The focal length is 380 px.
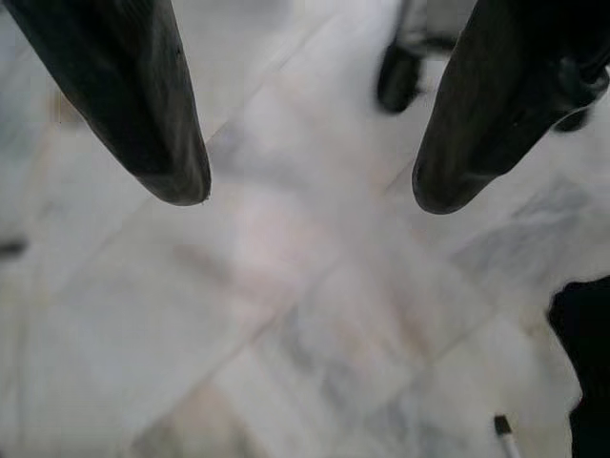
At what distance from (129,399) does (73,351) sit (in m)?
0.156

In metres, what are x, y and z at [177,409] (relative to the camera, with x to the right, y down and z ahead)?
(-0.272, 0.370, 0.804)

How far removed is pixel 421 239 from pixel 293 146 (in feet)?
0.930

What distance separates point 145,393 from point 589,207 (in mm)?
929

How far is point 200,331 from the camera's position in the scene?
2.488ft

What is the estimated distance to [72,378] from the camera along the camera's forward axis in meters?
0.813

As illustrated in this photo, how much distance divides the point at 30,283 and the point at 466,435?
955 mm

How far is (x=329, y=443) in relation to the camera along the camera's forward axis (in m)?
0.770

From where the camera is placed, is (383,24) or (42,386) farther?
(42,386)

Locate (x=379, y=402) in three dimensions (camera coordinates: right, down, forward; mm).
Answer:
(145, 326, 744)

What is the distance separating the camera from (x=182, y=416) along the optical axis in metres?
0.805

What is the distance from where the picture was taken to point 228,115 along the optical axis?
0.656 meters

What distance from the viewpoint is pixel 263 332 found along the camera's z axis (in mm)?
732

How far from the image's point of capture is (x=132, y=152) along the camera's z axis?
0.219 ft

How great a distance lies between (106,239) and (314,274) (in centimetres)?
42.2

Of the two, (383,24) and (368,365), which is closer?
(383,24)

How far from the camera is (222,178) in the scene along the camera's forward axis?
2.224ft

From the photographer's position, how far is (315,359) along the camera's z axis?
2.400 feet

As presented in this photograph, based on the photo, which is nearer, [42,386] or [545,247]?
[545,247]

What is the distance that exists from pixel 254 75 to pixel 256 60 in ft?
0.080

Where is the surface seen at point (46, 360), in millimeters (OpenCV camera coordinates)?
(-559, 268, 812)
